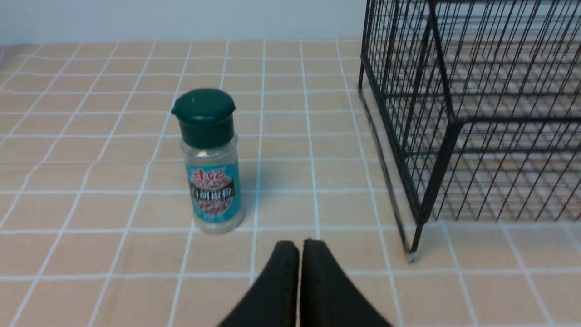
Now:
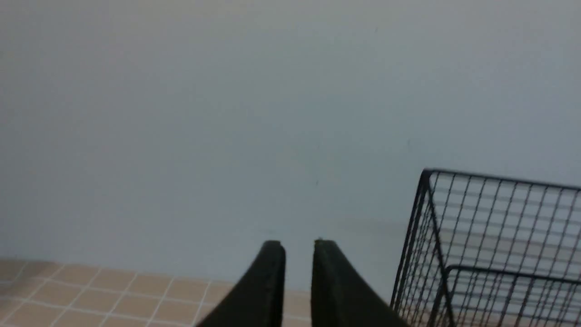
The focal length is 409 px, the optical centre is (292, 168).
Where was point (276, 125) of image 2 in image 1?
out of view
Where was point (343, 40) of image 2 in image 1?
out of view
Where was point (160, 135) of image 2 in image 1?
out of view
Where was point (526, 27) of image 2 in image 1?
out of view
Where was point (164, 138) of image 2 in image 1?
out of view
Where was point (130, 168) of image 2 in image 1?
out of view
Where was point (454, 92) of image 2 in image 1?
out of view
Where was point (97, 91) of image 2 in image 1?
out of view
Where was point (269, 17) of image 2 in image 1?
out of view
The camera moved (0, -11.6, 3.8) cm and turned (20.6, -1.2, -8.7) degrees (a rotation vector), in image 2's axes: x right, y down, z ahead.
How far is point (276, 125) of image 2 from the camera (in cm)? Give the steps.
Same point in image 1: out of view, so can't triangulate
Estimated depth ≈ 44.1 cm
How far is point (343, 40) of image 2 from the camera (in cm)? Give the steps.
Same point in image 1: out of view, so can't triangulate
Estimated depth ≈ 40.0 cm
